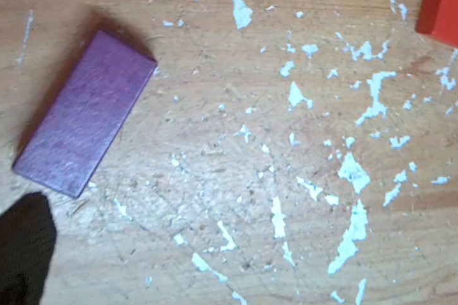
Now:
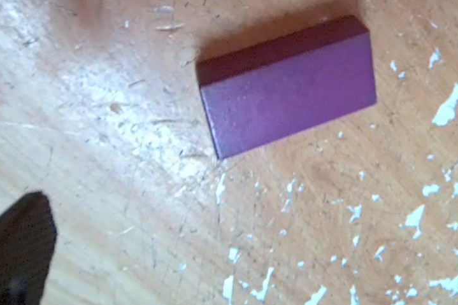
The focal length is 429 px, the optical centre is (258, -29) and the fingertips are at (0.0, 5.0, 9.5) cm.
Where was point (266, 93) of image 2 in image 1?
[64, 129]
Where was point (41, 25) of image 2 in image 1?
out of view
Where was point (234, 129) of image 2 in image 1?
[79, 166]
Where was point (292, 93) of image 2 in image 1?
[84, 112]
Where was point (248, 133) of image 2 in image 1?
[91, 160]
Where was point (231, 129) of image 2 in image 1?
[76, 168]
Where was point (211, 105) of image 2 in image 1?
[33, 172]
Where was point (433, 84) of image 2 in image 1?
[212, 6]
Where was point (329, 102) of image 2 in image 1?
[119, 93]
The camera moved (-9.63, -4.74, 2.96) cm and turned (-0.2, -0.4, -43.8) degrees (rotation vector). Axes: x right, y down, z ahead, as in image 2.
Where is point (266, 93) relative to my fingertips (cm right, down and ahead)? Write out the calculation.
Match in image 1: (64, 129)
Lens distortion: small
Corrected for the turn = (64, 129) rotated by (0.2, 0.4, 43.8) degrees = (13, -49)
Parallax in x = 13 - 266 = -253 px
Pixels from centre = 13 - 258 = -245 px
Depth = (focal length * move right - pixels from centre * move ahead) / parallax = (429 * (-9.63) - (-245) * 2.96) / (-253) = (-4131.27 - (-725.2)) / (-253) = -3406.07 / (-253) = 13.5 cm
Right of the camera ≈ 0.2 cm
Down from the camera ≈ 3.6 cm
From the fingertips = (right, down, depth) - fingertips = (0.2, 3.6, 13.5) - (0.0, 5.0, 9.5) = (0.2, -1.4, 4.0) cm
Between the fingers? no
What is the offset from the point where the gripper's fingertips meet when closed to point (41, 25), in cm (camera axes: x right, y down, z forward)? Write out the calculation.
Match in image 1: out of view, so can't triangulate
Depth by eye ≈ 12.9 cm
Right of the camera = (x - centre x) * depth / focal length = (41 - 258) * 12.9 / 429 = -6.5 cm
Down from the camera = (y - centre y) * depth / focal length = (25 - (-29)) * 12.9 / 429 = 1.6 cm
From the fingertips = (right, down, depth) - fingertips = (-6.5, 1.6, 12.9) - (0.0, 5.0, 9.5) = (-6.5, -3.4, 3.4) cm
Between the fingers? no
